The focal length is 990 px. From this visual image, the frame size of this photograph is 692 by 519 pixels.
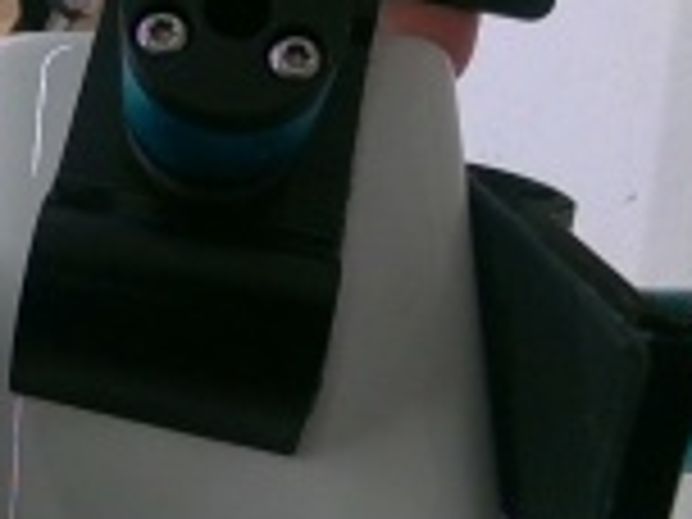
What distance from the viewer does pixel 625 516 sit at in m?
0.075

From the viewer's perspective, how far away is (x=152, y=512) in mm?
84

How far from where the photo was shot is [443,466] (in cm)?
9.1

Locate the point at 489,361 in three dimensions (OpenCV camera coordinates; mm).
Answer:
(12, 9, 94)

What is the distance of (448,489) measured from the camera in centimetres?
9.1

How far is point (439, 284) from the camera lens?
0.094 meters

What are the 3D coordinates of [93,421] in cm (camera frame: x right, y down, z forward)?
(-2.1, 1.4, 8.1)

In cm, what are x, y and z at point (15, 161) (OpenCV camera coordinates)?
(-2.9, -0.9, 8.4)

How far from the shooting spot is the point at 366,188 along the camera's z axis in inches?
3.71

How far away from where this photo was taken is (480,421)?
0.304ft

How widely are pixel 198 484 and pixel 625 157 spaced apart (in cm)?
22.3

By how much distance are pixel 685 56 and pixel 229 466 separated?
0.757 ft

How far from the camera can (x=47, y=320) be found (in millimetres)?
80

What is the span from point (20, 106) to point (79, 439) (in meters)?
0.030

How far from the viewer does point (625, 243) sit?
0.882 ft
